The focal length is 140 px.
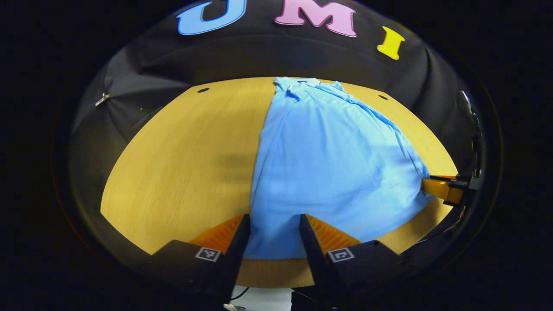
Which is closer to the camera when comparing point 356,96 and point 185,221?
point 185,221

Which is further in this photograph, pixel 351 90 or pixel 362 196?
pixel 351 90

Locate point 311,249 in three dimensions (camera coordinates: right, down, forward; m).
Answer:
(0.027, 0.085, 0.091)

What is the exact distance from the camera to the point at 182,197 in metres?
0.161

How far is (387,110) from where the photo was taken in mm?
386

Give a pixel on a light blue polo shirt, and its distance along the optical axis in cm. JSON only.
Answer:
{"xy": [332, 159], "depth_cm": 20.5}

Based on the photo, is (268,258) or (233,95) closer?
(268,258)

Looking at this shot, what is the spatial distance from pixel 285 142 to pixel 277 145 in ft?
0.054

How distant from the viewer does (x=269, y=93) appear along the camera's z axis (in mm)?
385

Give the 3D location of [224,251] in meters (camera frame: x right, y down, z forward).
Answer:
(-0.040, 0.077, 0.074)

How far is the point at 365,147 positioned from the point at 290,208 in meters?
0.182

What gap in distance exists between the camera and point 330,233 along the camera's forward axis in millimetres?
102

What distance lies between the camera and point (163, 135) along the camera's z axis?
0.260 m

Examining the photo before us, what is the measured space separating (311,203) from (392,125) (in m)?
0.325

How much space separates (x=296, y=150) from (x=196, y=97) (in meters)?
0.453

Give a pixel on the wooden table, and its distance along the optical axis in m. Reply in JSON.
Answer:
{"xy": [185, 159], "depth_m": 0.208}

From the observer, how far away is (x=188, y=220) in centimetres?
13.8

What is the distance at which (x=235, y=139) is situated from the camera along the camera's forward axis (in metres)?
0.239

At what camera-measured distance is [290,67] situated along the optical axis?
49.4 centimetres
